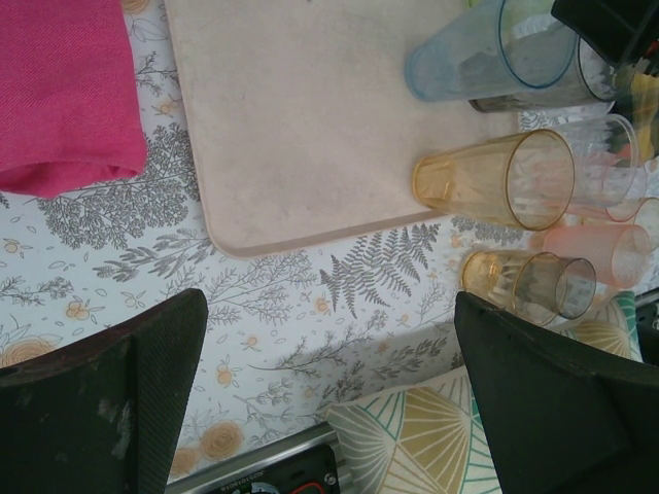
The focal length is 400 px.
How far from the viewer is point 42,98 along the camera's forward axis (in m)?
0.261

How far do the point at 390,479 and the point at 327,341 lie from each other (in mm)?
141

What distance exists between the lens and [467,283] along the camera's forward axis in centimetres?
47.9

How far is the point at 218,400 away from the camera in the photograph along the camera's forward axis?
1.272 feet

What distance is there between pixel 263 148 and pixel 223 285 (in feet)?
0.431

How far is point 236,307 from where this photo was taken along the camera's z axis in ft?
1.254

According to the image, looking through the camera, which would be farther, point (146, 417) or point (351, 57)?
point (351, 57)

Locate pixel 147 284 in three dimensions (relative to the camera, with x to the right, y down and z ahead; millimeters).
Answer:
(-154, 32, 347)

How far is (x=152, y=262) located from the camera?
34.7cm

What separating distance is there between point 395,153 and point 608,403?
1.256 ft

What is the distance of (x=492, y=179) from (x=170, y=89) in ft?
0.900

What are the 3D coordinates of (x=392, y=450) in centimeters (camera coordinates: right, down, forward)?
(6.0, 18.0, 35.6)

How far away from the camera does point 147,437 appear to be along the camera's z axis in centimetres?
10.2

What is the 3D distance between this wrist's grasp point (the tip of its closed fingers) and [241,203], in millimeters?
239

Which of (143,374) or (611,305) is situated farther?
(611,305)

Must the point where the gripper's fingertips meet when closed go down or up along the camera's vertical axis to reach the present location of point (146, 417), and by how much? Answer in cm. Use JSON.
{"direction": "down", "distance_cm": 2.4}

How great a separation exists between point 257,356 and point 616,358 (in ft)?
1.145

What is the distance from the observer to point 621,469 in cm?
6.7

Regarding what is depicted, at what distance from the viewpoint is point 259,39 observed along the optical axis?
355mm

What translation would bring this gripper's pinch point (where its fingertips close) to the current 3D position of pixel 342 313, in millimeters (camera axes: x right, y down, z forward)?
(17, 51, 281)

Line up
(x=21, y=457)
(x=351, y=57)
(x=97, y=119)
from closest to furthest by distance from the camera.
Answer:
1. (x=21, y=457)
2. (x=97, y=119)
3. (x=351, y=57)

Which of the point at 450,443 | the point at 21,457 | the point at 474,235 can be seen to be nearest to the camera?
the point at 21,457

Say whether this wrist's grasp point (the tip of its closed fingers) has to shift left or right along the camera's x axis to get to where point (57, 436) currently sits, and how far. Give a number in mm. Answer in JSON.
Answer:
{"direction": "left", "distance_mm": 47}

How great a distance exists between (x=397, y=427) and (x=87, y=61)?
383 millimetres

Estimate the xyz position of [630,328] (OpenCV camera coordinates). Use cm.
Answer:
(36.4, 9.7, 47.6)

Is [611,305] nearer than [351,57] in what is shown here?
No

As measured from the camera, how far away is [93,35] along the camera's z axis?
282mm
